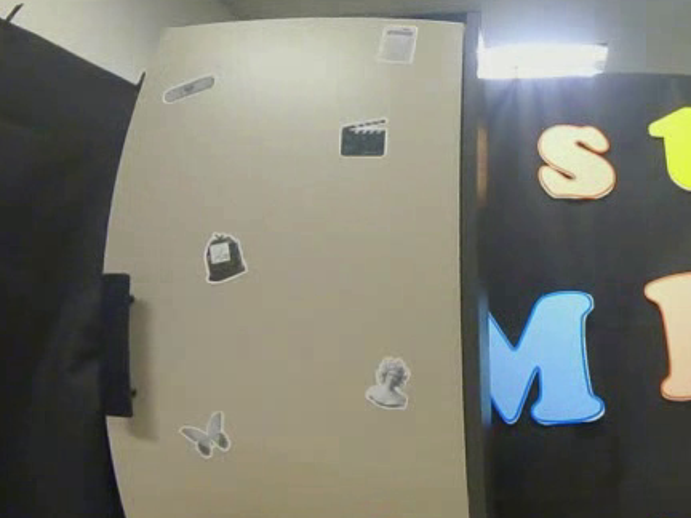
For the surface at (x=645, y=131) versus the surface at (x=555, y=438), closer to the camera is the surface at (x=555, y=438).
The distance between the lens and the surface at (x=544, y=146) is 1098 mm.
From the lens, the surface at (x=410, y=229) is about 460 mm away.
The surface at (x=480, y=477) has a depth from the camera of 423 mm.
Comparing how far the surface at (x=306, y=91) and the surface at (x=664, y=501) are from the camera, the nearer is the surface at (x=306, y=91).
